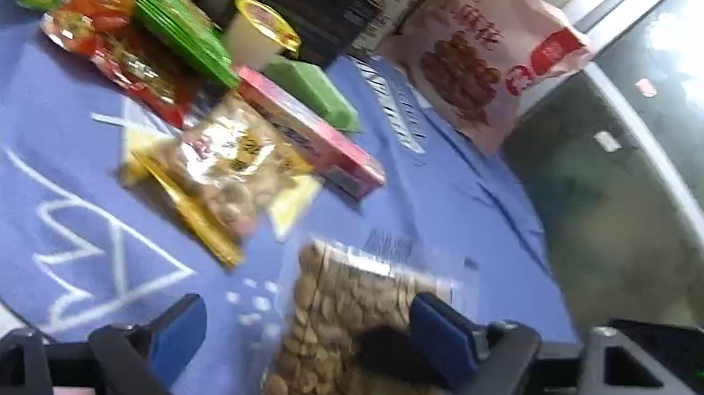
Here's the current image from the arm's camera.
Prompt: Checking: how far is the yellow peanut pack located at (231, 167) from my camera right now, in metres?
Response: Approximately 0.209 metres.

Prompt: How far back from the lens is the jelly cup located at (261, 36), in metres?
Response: Depth: 0.265 metres.

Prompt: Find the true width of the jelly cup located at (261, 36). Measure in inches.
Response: I'd estimate 1.9 inches.

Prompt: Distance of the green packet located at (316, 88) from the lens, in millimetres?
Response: Close to 325 millimetres.

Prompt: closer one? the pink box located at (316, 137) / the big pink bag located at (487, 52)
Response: The pink box, by the look of it.

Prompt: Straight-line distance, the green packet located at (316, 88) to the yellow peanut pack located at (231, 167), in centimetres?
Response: roughly 13.9 centimetres

